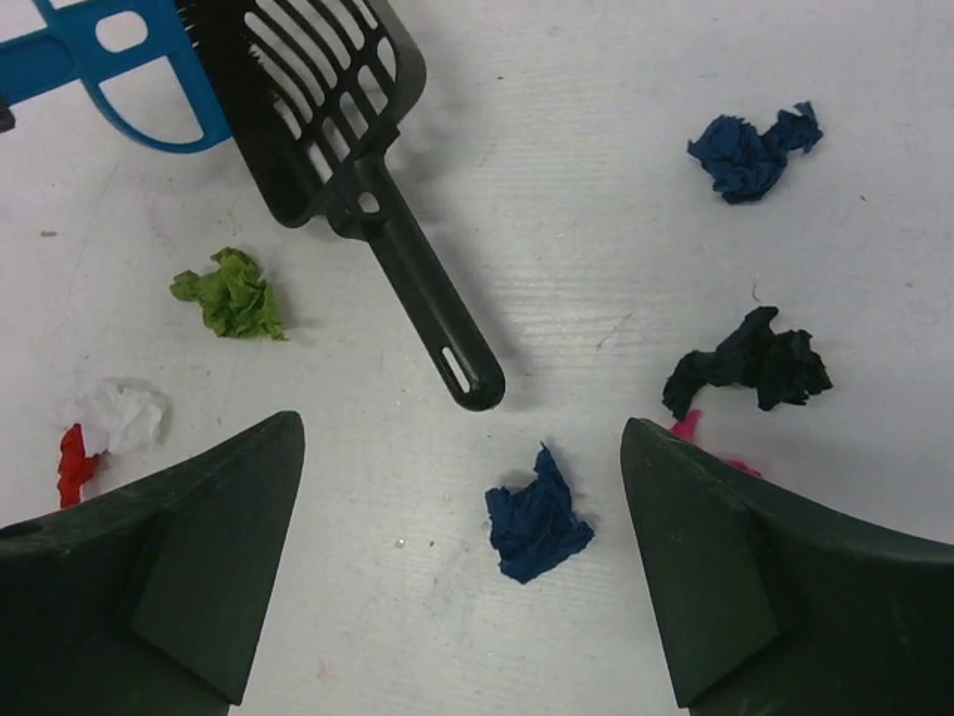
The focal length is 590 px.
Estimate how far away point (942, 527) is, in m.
0.218
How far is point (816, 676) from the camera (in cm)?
7.0
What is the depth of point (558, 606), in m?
0.256
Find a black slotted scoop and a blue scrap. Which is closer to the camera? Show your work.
Black slotted scoop: pixel (325, 81), depth ≈ 28.2 cm
Blue scrap: pixel (538, 530), depth ≈ 24.4 cm
Depths: 24.4 < 28.2
Closer: blue scrap
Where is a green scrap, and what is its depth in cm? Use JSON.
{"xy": [233, 294], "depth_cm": 28.0}
